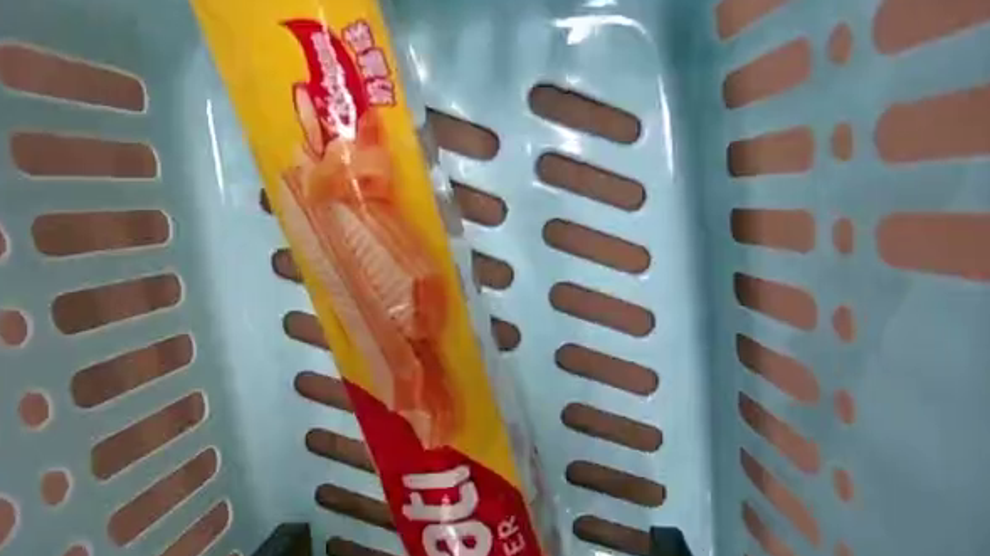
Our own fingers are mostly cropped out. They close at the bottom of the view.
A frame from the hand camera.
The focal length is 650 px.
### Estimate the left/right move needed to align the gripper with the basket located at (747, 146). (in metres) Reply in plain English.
0.072 m to the right or so.

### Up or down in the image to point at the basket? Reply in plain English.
Up from the camera's view.

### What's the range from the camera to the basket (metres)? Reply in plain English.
The camera is 0.182 m from the basket.

